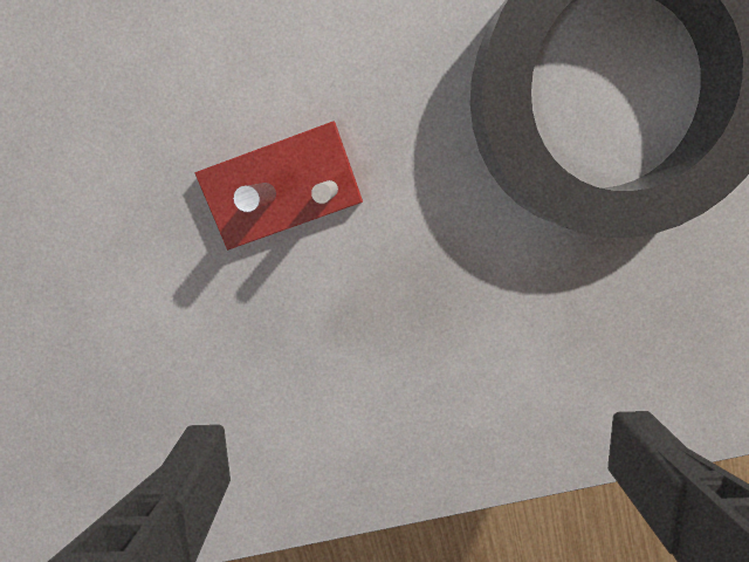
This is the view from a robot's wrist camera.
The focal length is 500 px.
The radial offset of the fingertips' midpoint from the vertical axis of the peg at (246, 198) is 9 cm.
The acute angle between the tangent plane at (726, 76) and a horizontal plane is 90°.
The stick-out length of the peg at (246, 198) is 3 cm.
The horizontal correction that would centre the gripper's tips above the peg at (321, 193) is 7 cm.
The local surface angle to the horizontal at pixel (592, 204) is 0°.
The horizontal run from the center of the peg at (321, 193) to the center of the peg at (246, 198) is 3 cm.
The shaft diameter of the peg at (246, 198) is 1 cm.
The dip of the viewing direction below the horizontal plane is 77°.
